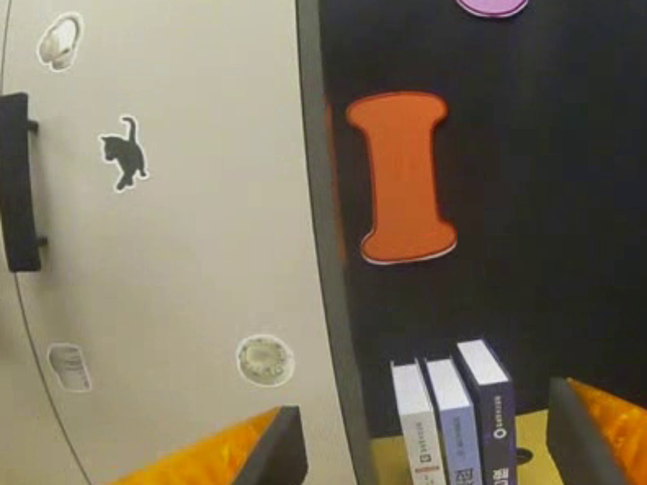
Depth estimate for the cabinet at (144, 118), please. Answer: The cabinet at (144, 118) sits about 34.5 cm away.
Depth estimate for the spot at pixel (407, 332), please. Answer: The spot at pixel (407, 332) sits about 90.4 cm away.
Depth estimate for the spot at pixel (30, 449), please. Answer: The spot at pixel (30, 449) sits about 38.4 cm away.
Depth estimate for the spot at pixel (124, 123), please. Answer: The spot at pixel (124, 123) sits about 34.5 cm away.
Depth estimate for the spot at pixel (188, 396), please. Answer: The spot at pixel (188, 396) sits about 37.5 cm away.
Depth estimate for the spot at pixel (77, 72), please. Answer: The spot at pixel (77, 72) sits about 33.9 cm away.
